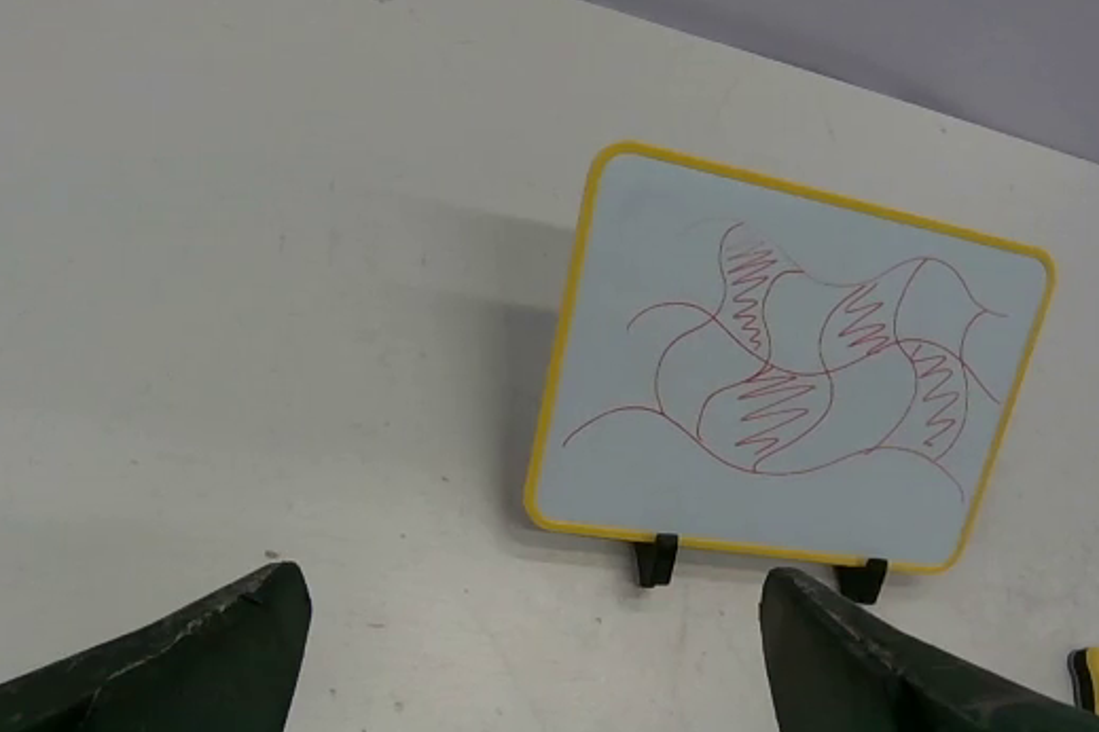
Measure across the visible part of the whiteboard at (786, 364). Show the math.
Physical size ≈ 20.7 cm
Edges: (740, 552), (829, 194)
Size in the image = sqrt((829 - 740)^2 + (552 - 194)^2) = 369 px
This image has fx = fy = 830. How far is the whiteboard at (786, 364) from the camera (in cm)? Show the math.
Distance = focal length * physical size / size in the image = 830 * 20.7 / 369 = 46.6 cm
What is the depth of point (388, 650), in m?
0.444
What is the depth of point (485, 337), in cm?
52.9
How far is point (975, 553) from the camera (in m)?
0.593
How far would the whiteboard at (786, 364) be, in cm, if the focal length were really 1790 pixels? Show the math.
Distance = focal length * physical size / size in the image = 1790 * 20.7 / 369 = 100.4 cm
